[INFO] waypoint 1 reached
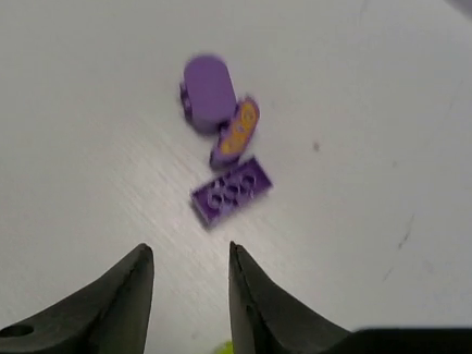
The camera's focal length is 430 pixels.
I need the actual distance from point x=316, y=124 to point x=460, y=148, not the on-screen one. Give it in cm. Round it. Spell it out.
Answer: fourteen centimetres
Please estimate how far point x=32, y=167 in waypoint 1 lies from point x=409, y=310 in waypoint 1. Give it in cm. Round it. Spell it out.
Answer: thirty-five centimetres
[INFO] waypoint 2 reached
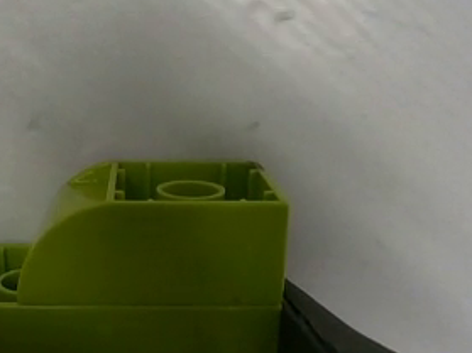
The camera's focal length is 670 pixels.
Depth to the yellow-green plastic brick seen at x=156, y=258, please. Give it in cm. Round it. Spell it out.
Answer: eleven centimetres
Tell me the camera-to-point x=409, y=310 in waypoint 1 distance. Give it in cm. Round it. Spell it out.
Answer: thirty-seven centimetres
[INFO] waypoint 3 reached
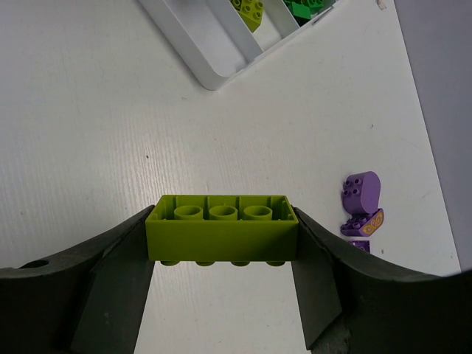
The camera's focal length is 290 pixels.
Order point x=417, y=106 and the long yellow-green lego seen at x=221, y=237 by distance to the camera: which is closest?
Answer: the long yellow-green lego seen at x=221, y=237
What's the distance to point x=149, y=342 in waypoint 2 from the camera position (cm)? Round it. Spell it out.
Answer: twelve centimetres
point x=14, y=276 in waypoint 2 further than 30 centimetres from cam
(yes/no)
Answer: no
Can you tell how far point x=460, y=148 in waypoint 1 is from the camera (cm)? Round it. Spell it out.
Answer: forty-two centimetres
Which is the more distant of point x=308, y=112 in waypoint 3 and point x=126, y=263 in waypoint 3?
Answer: point x=308, y=112 in waypoint 3
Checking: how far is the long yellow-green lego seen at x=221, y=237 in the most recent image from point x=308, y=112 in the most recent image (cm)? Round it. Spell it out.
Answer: thirty-four centimetres
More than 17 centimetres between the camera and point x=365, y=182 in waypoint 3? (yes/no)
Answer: yes
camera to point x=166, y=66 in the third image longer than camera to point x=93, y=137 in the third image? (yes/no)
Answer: yes
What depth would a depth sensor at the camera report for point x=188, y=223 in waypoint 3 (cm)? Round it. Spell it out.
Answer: twelve centimetres
